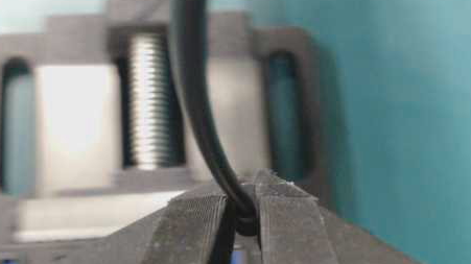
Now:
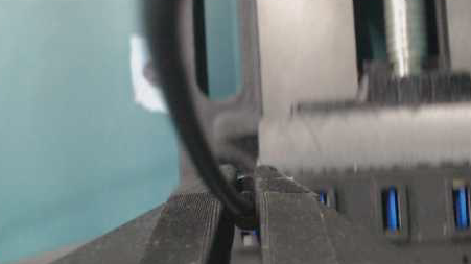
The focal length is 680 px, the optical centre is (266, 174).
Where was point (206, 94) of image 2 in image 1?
[2, 191]
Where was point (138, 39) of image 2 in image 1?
out of view
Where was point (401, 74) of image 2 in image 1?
[144, 169]
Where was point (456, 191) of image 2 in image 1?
hidden
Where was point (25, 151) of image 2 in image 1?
out of view
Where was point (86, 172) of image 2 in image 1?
out of view
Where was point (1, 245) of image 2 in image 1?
out of view
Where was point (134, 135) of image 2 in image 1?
out of view
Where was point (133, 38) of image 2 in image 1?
out of view
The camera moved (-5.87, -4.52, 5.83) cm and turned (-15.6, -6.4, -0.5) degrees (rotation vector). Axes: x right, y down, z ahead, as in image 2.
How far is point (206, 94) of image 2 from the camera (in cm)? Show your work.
Match in image 1: (2, 191)
Lens distortion: small
Without the rotation = (2, 191) rotated by (15.6, 6.4, 0.5) degrees = (81, 3)
Shift in x = 81 - 206 = -125 px
Pixels from centre = 81 - 266 = -185 px
Depth = (focal length * move right - pixels from centre * move ahead) / shift = (680 * (-5.87) - (-185) * 5.83) / (-125) = (-3991.6 - (-1078.55)) / (-125) = -2913.05 / (-125) = 23.3 cm
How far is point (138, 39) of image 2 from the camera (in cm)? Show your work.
Match in image 1: out of view, so can't triangulate
Depth by eye ~ 24.5 cm
